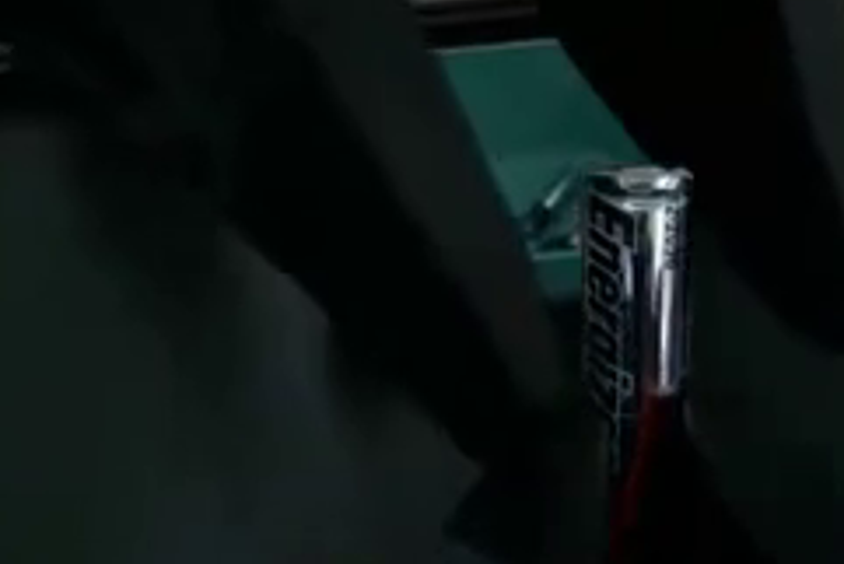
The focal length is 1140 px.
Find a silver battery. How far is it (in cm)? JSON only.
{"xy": [632, 197], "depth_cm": 10.0}
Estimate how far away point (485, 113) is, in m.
0.50
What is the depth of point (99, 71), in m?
0.11
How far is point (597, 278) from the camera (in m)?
0.10
